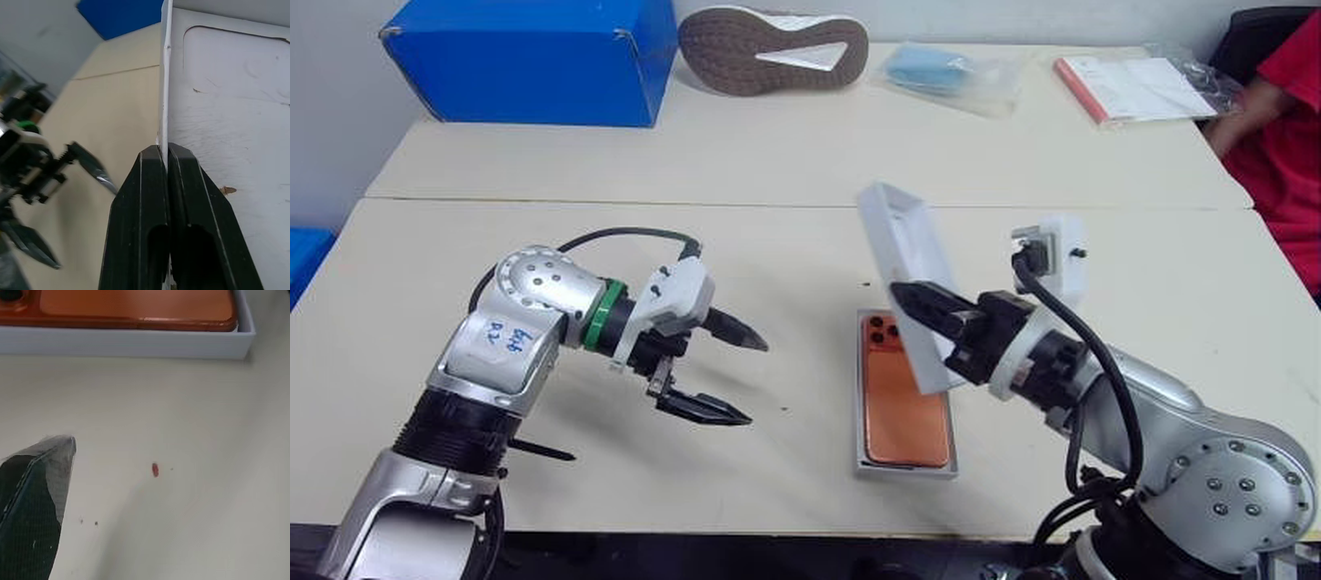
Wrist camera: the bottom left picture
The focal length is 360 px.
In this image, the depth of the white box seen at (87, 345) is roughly 21 cm.
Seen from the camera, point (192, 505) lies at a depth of 18 cm.
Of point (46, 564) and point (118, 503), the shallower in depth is point (46, 564).
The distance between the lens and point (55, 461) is 9 cm.
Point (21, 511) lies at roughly 7 cm from the camera.
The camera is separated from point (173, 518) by 17 cm.
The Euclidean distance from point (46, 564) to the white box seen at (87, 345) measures 15 cm.
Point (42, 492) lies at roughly 8 cm from the camera.
